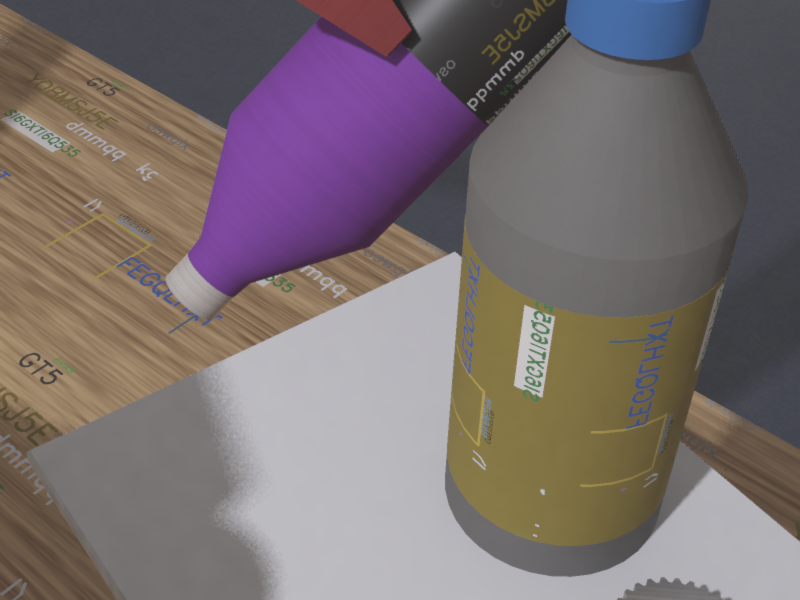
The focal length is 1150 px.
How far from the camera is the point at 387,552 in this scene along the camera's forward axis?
339 mm

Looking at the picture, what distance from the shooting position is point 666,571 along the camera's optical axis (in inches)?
13.24

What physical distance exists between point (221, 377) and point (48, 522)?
0.345m

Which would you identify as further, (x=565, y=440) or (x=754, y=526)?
(x=754, y=526)

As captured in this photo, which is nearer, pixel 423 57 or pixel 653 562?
pixel 653 562

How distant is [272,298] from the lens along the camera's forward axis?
834 mm

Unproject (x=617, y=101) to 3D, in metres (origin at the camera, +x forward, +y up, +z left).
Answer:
(0.247, 0.043, -0.047)

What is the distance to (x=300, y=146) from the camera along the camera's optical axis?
48.8 centimetres

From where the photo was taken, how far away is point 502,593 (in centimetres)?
32.9

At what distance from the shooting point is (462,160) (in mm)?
2174

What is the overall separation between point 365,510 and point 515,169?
13.4 centimetres

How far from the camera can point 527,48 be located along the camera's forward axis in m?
0.486

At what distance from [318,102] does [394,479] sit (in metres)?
0.191

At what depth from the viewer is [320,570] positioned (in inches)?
13.14

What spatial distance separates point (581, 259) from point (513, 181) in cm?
2.4

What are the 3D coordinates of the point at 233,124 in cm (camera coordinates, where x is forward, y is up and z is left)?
(50.8, 7.7, 7.3)

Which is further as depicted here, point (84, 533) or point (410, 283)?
point (410, 283)
